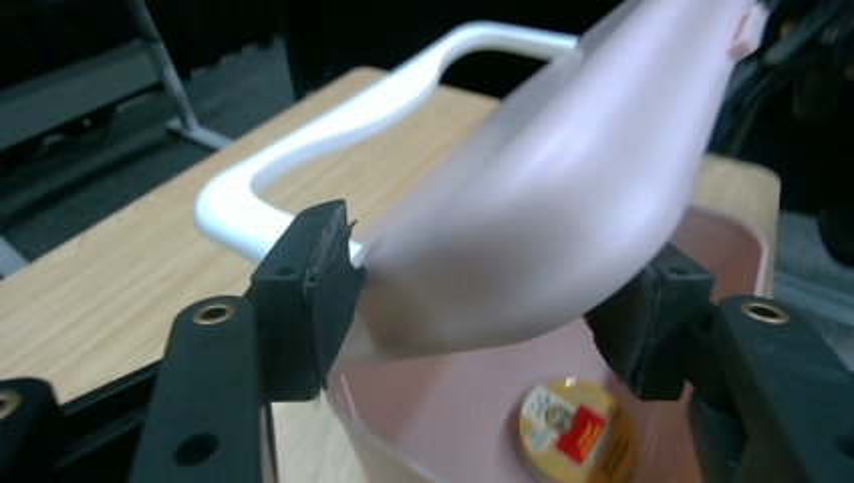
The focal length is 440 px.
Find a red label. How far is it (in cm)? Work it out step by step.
Pixel: (577, 441)
Edges: (568, 455), (594, 414)
Span in pixels = √((594 − 568)² + (455 − 414)²) = 49 px
Real span ≈ 3.1 cm
Depth = focal length × real span / span in pixels = 440 × 3.1 / 49 = 27.8 cm
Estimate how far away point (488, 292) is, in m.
0.083
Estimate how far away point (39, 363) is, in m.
0.339
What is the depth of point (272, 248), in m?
0.085
